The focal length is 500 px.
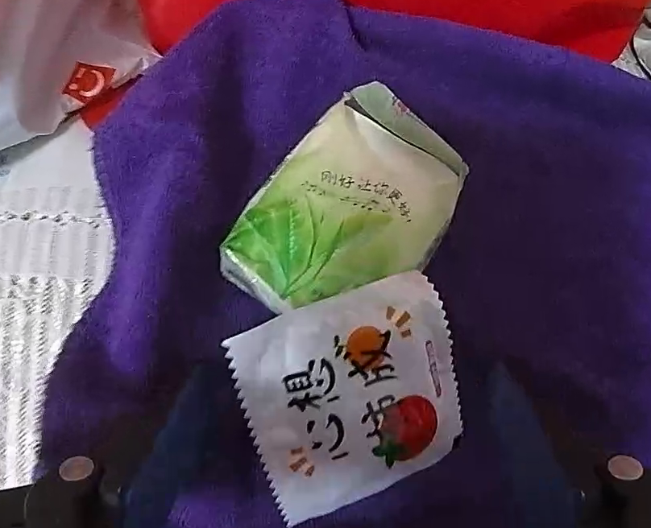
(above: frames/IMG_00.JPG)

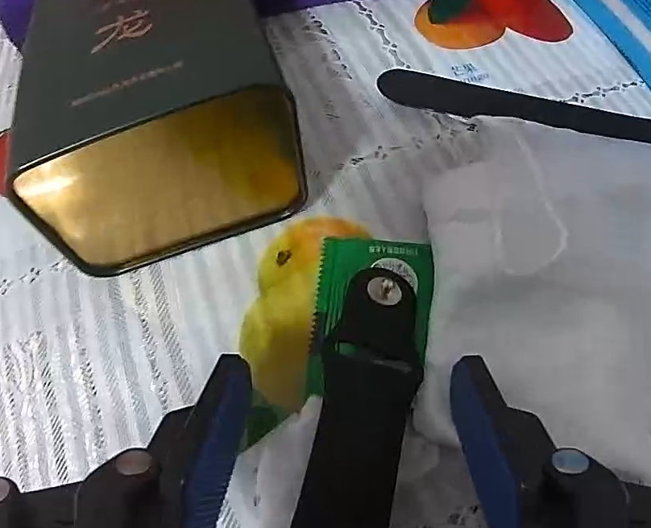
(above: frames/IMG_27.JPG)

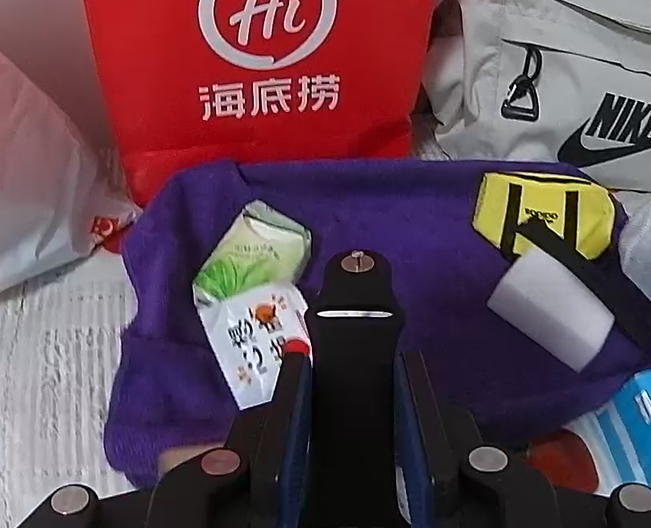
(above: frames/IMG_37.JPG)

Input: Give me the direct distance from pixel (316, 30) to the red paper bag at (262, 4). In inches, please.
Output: 1.6 inches
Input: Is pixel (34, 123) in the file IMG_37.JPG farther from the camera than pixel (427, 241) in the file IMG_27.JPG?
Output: yep
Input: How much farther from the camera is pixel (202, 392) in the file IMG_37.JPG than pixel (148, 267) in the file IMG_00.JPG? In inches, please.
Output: 4.7 inches
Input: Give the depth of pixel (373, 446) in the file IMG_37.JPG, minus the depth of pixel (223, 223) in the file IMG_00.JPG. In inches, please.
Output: -1.6 inches
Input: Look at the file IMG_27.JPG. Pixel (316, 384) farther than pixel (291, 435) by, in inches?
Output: 0.8 inches
